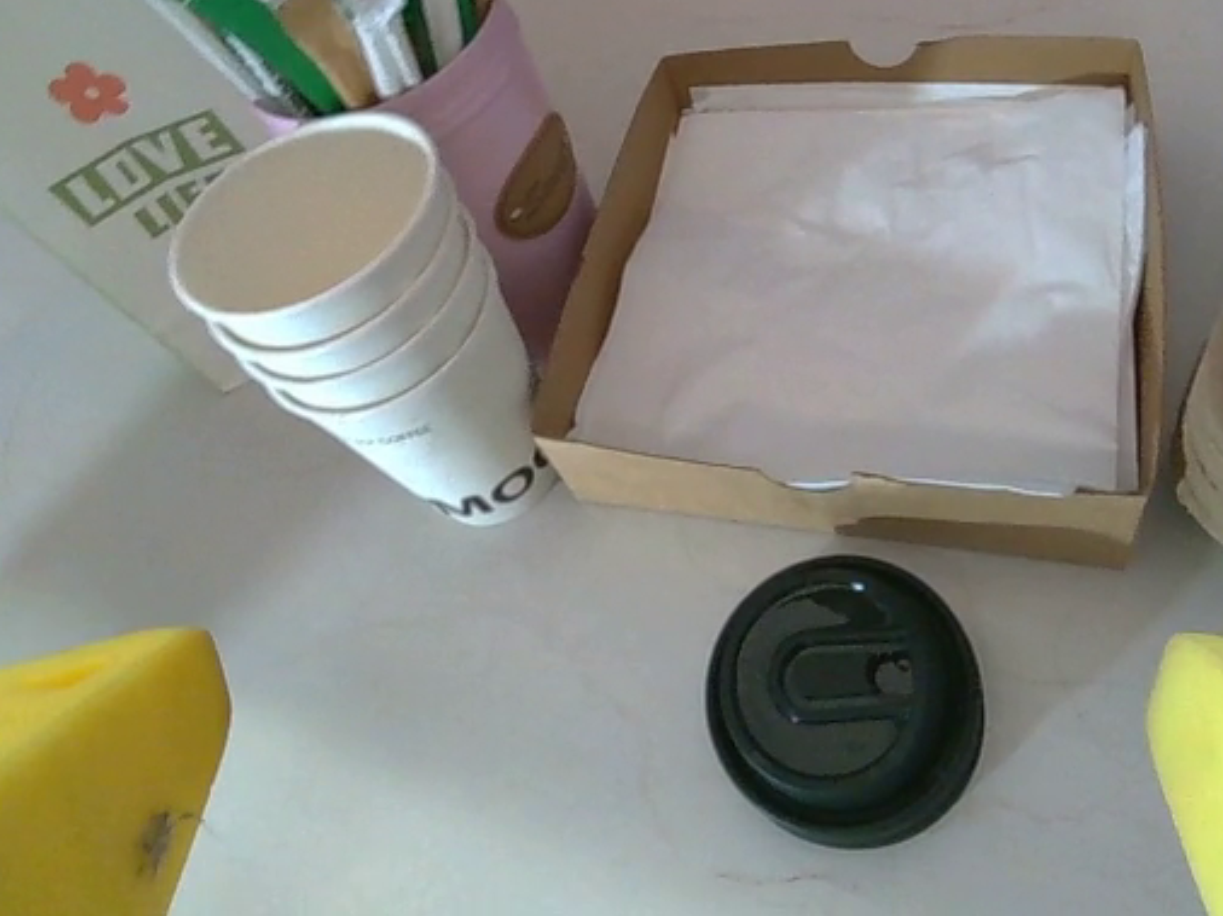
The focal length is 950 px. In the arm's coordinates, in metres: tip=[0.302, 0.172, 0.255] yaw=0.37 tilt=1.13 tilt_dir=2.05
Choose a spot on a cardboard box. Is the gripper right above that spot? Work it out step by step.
Cardboard box: pixel (1084, 528)
Spot straight below the gripper: below the image
Offset right in the image ≈ 0.082 m
Offset up in the image ≈ 0.107 m
Image right, in the arm's axes = (cos(yaw), sin(yaw)) = (cos(0.37), sin(0.37)) = (0.932, 0.362)
Image up, in the arm's axes = (-sin(yaw), cos(yaw)) = (-0.362, 0.932)
Move = offset right · image right + offset up · image up = 0.082 · (0.932, 0.362) + 0.107 · (-0.362, 0.932) = (0.038, 0.129) m
Goal = tip + move = (0.302, 0.172) + (0.038, 0.129) = (0.340, 0.301) m
Length of the move = √(0.038² + 0.129²) = 0.134 m
Lined up (within 0.02 m)? 0.134 ≥ 0.02, so no
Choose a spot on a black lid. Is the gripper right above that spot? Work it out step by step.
Black lid: pixel (842, 680)
Spot straight below the gripper: below the image
Offset right in the image ≈ 0.000 m
Offset up in the image ≈ 0.064 m
Image right, in the arm's axes = (cos(yaw), sin(yaw)) = (cos(0.37), sin(0.37)) = (0.932, 0.362)
Image up, in the arm's axes = (-sin(yaw), cos(yaw)) = (-0.362, 0.932)
Move = offset right · image right + offset up · image up = 0.000 · (0.932, 0.362) + 0.064 · (-0.362, 0.932) = (-0.023, 0.060) m
Goal = tip + move = (0.302, 0.172) + (-0.023, 0.060) = (0.279, 0.232) m
Length of the move = √((-0.023)² + 0.060²) = 0.064 m
Lined up (within 0.02 m)? 0.064 ≥ 0.02, so no
